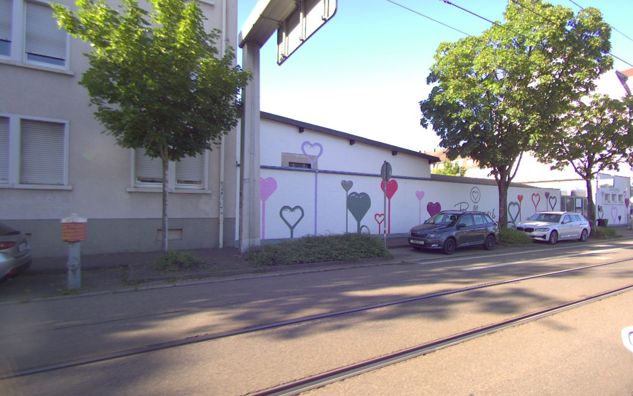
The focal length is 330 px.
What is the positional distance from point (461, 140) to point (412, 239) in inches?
253

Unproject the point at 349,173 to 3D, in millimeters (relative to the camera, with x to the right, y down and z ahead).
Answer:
(1409, -991, 14146)

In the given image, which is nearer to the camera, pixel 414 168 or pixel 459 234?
pixel 459 234

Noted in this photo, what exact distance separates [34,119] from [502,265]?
520 inches

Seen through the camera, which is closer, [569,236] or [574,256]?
[574,256]

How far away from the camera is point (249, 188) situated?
9600mm

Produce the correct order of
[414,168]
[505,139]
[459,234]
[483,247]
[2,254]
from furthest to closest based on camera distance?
[414,168] > [505,139] > [483,247] > [459,234] > [2,254]

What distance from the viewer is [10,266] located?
612 centimetres

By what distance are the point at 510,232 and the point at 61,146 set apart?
16912 millimetres

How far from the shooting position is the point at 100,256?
899 cm

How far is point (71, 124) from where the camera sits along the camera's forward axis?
30.6 feet

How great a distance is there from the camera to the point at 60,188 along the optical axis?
9.19 m

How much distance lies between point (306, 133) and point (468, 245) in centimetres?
802

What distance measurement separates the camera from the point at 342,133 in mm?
14110

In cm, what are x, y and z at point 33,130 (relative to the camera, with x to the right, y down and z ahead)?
(-770, -176, 905)

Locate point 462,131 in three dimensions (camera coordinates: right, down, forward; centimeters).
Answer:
(618, -272, 1388)

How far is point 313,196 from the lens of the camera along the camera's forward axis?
520 inches

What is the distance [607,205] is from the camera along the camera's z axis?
27.5 meters

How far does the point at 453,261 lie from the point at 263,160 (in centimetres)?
741

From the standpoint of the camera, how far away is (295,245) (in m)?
9.48

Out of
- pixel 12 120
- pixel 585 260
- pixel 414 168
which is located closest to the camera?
pixel 12 120

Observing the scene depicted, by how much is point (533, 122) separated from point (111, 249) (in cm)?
1820
